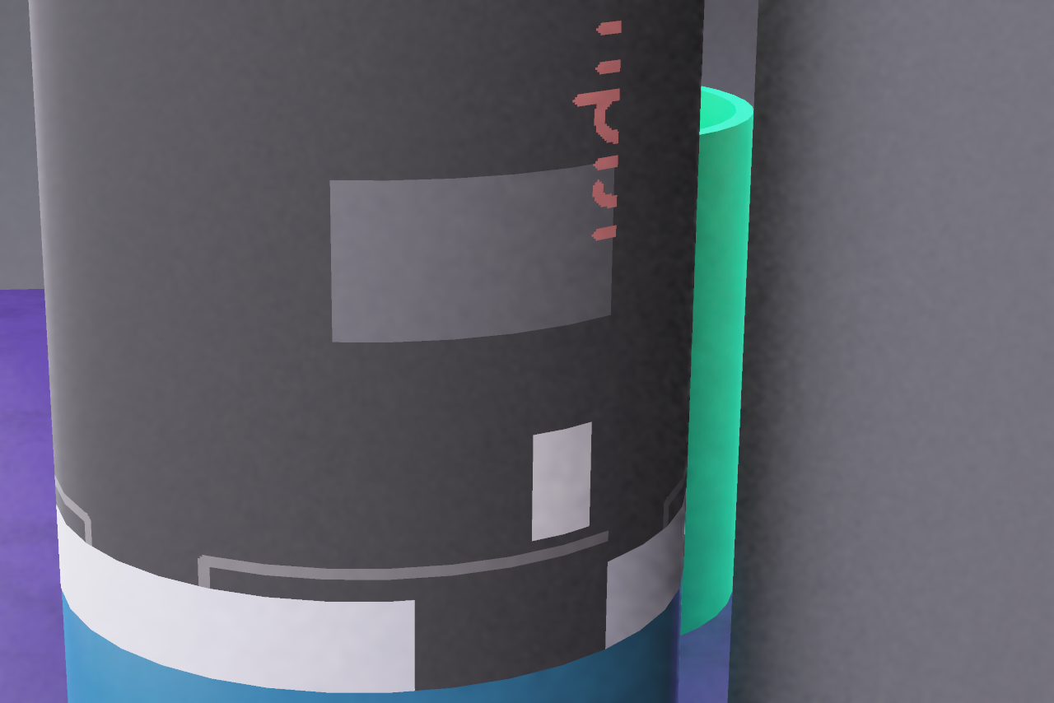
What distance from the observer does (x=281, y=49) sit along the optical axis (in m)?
0.24

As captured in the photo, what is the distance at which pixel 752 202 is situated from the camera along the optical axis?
0.29m

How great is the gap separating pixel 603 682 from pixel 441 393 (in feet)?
0.16

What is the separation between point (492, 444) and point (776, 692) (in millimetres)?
55

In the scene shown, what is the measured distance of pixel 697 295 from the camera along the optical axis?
357mm

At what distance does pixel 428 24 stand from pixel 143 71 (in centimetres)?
3.4

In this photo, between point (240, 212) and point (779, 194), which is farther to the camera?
point (779, 194)

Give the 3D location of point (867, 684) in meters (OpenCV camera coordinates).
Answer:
(0.036, 0.036, 0.227)

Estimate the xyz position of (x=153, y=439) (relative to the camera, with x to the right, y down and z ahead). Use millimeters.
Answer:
(-46, 11, 259)

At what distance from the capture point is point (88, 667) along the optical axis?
28.1cm

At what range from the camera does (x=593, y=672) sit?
274 millimetres

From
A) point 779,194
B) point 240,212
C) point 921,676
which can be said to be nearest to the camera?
point 921,676

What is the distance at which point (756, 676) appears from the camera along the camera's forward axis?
11.56 inches

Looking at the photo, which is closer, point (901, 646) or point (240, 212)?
point (901, 646)

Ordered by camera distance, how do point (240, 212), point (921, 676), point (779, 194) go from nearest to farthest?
point (921, 676), point (240, 212), point (779, 194)

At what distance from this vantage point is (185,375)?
0.25m

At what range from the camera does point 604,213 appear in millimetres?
256

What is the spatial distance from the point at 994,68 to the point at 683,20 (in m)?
0.09

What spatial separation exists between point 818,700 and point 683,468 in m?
0.05

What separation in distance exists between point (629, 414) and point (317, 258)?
0.156 feet

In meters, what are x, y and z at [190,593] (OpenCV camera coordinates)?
(-0.042, 0.030, 0.262)

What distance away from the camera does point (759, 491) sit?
0.29m

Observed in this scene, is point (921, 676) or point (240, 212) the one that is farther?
point (240, 212)
